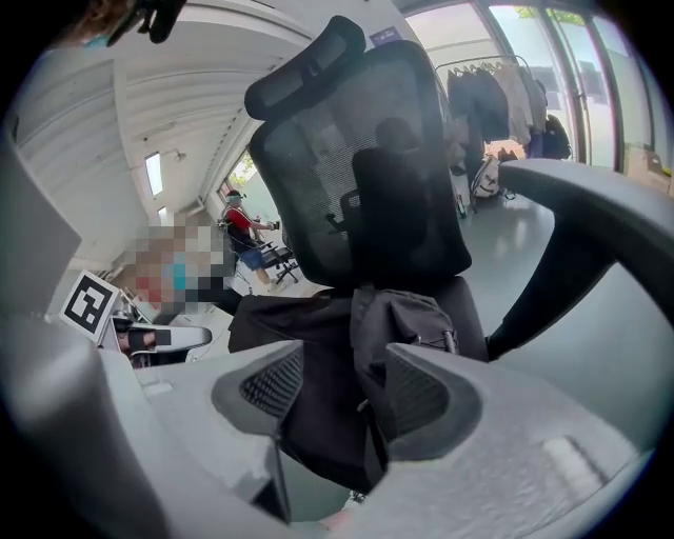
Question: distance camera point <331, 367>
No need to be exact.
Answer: 22 cm

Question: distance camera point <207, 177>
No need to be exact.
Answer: 316 cm

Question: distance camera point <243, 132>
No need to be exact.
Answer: 210 cm

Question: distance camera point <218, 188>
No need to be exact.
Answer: 374 cm

